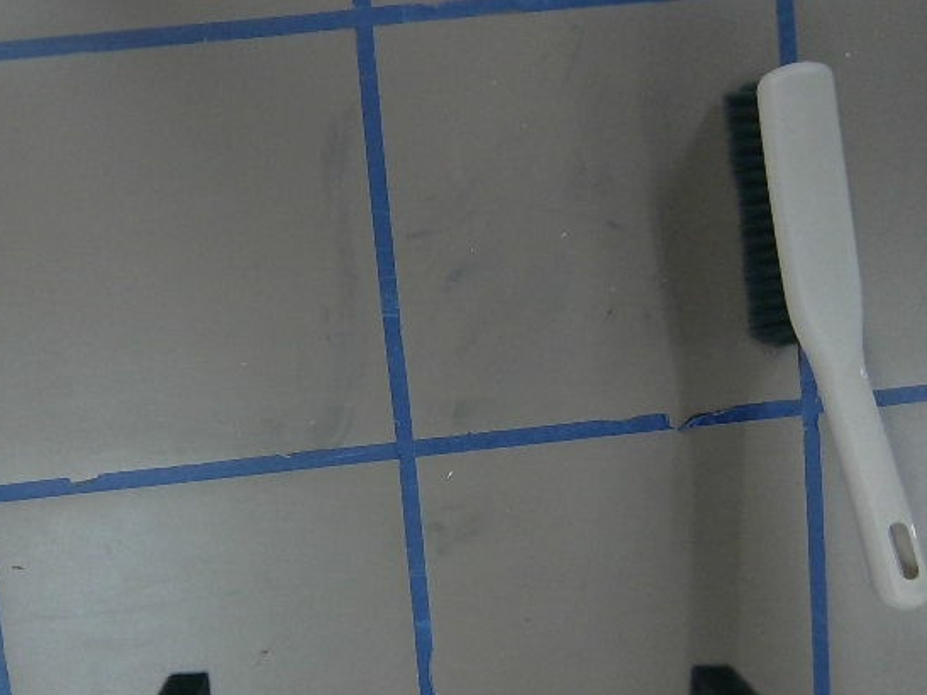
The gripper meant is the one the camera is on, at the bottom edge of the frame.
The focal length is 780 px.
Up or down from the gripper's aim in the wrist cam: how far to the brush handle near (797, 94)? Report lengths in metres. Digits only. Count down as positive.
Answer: -0.191
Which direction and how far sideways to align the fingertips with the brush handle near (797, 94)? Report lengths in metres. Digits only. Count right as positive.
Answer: 0.191
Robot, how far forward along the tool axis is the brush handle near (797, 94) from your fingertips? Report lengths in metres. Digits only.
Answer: 0.247
